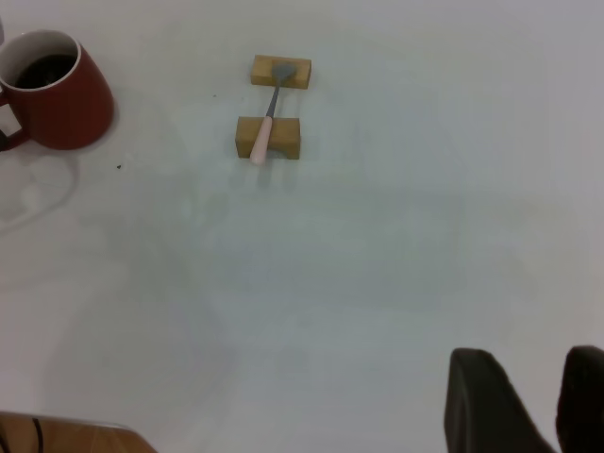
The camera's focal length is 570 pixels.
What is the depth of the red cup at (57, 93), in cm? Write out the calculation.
Physical size ≈ 10.8 cm
Edges: (57, 31), (57, 148)
Size in the image = 148 - 31 = 117 px
Distance = focal length * physical size / size in the image = 570 * 10.8 / 117 = 52.6 cm
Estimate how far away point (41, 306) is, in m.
0.497
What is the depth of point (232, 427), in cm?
44.6
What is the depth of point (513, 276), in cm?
50.6
